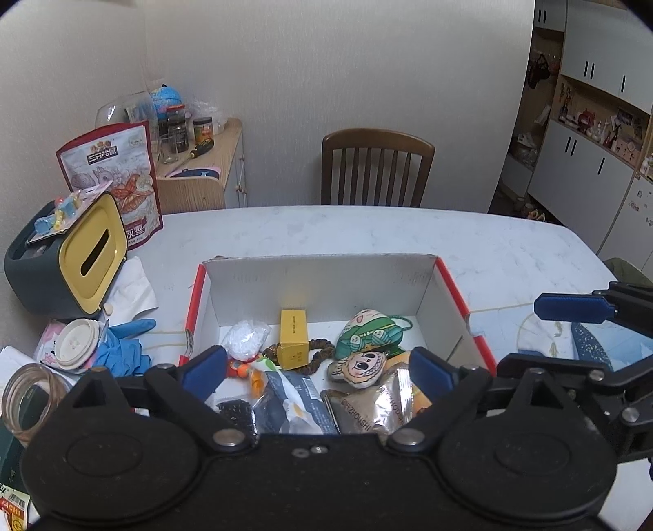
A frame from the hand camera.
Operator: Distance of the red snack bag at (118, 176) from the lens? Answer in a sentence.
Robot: The distance between the lens and the red snack bag at (118, 176) is 40.8 cm.
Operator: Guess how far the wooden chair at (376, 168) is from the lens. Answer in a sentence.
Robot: The distance from the camera to the wooden chair at (376, 168) is 116.6 cm.
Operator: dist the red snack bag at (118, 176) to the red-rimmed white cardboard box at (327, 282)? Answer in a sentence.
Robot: Going straight from the red snack bag at (118, 176) to the red-rimmed white cardboard box at (327, 282) covers 39.1 cm.
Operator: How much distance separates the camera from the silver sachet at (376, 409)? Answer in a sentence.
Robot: From where the picture was taken, the silver sachet at (376, 409) is about 26.1 cm away.
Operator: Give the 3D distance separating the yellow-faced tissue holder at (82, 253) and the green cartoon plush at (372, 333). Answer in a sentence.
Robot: The green cartoon plush at (372, 333) lies at a distance from the yellow-faced tissue holder at (82, 253) of about 39.6 cm.
